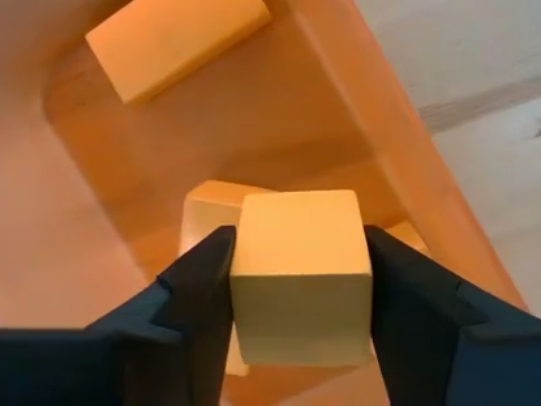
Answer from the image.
(1) If the tan block near x=300, y=273 and the orange block near x=201, y=9 were packed in a box in reverse order from how the photo shows them, which side would the tan block near x=300, y=273 be on, right or left?
Solution: Left
(2) Suppose a laser rangefinder on the camera measures both. Which reflection returns later, the tan block near x=300, y=273 or the orange block near x=201, y=9?
Solution: The orange block
(3) With depth measured from the camera, does `depth(the tan block near x=300, y=273) < depth(the orange block near x=201, y=9)` hold?
Solution: Yes
(4) With x increasing toward the image's left edge, which of the orange block near x=201, y=9 or the tan block near x=300, y=273 has the larger x?
Solution: The orange block
